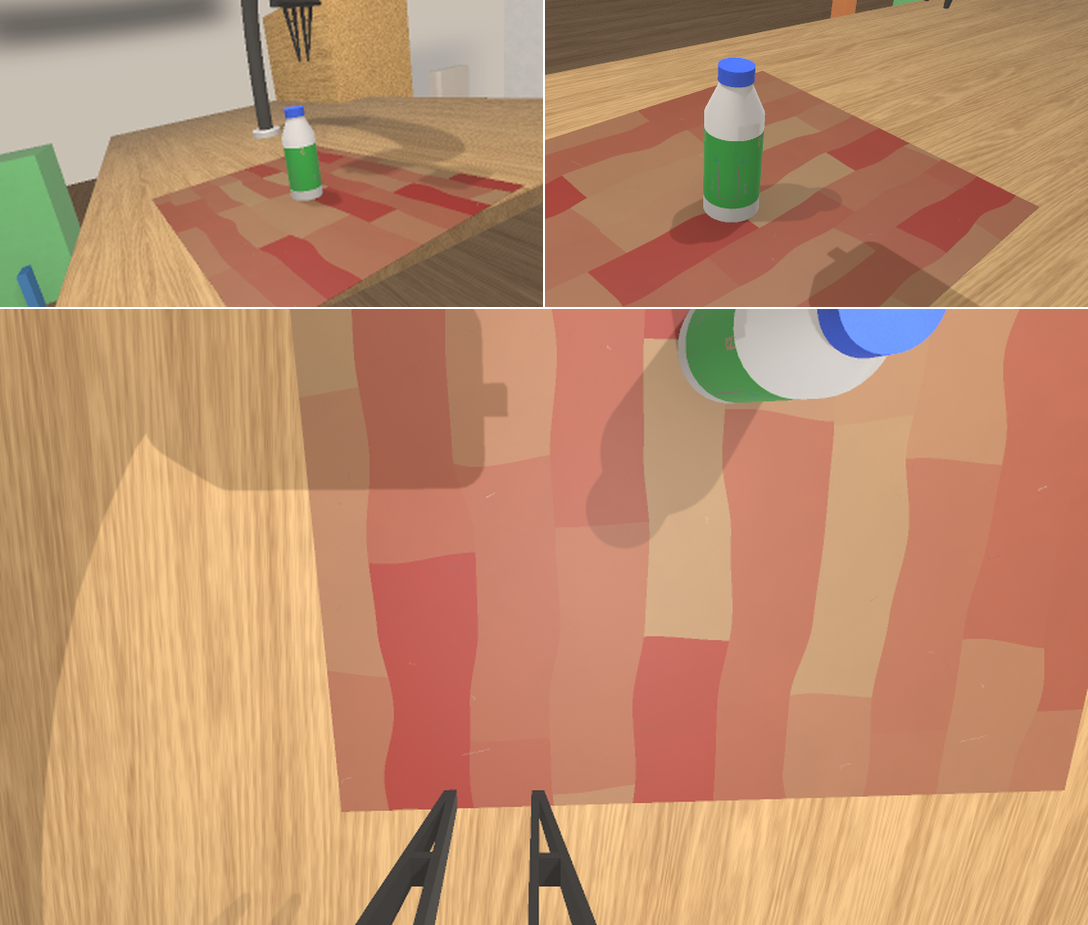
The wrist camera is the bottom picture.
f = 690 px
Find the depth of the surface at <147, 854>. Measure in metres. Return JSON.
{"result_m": 0.377}
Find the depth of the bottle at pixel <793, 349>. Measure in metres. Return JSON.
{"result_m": 0.211}
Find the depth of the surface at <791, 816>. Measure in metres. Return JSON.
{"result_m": 0.387}
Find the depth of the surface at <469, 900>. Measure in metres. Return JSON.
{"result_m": 0.394}
